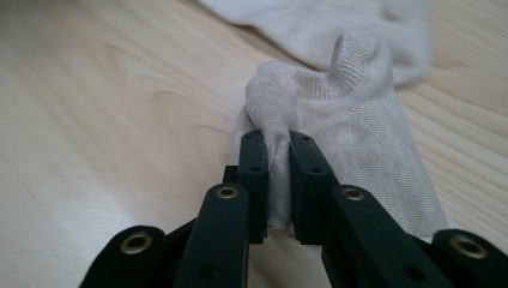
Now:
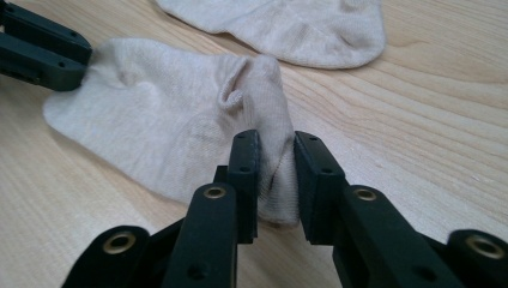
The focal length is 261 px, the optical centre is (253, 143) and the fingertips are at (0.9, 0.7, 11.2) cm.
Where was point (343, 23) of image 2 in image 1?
[383, 33]
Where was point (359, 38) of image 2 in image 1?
[400, 54]
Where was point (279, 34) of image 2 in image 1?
[311, 35]
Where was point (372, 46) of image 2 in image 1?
[413, 64]
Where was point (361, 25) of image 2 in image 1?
[403, 39]
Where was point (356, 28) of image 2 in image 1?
[397, 41]
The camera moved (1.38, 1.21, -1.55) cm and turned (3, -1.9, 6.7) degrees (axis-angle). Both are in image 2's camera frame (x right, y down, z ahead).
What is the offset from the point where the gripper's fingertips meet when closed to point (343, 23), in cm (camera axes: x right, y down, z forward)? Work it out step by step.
Match in image 1: (383, 33)
Lens distortion: small
Corrected for the turn = (383, 33) rotated by (-3, 1.9, -6.7) degrees = (378, 32)
Parallax in x = 378 − 343 = 35 px
Pixels from centre = 378 − 253 = 125 px
Depth = (focal length × move right − pixels from centre × move ahead) ÷ parallax = (261 × 1.38 − 125 × (-1.55)) ÷ 35 = (360.18 − (-193.75)) ÷ 35 = 553.93 ÷ 35 = 15.8 cm
Right of the camera = (x − centre x) × depth ÷ focal length = (343 − 253) × 15.8 ÷ 261 = 5.4 cm
Down from the camera = (y − centre y) × depth ÷ focal length = (23 − 143) × 15.8 ÷ 261 = -7.3 cm
Offset = (right, down, depth) − fingertips = (5.4, -7.3, 15.8) − (0.9, 0.7, 11.2) = (4.5, -8.0, 4.6) cm
Would closing now pinch that exact spot? no
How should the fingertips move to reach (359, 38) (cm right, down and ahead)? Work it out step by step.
Match in image 1: (400, 54)
Lens distortion: small
Corrected for the turn = (400, 54) rotated by (-3, 1.9, -6.7) degrees = (398, 51)
Parallax in x = 398 − 359 = 39 px
Pixels from centre = 398 − 253 = 145 px
Depth = (focal length × move right − pixels from centre × move ahead) ÷ parallax = (261 × 1.38 − 145 × (-1.55)) ÷ 39 = (360.18 − (-224.75)) ÷ 39 = 584.93 ÷ 39 = 15.0 cm
Right of the camera = (x − centre x) × depth ÷ focal length = (359 − 253) × 15.0 ÷ 261 = 6.1 cm
Down from the camera = (y − centre y) × depth ÷ focal length = (38 − 143) × 15.0 ÷ 261 = -6.0 cm
Offset = (right, down, depth) − fingertips = (6.1, -6.0, 15.0) − (0.9, 0.7, 11.2) = (5.2, -6.7, 3.8) cm
Would closing now pinch that exact spot? no
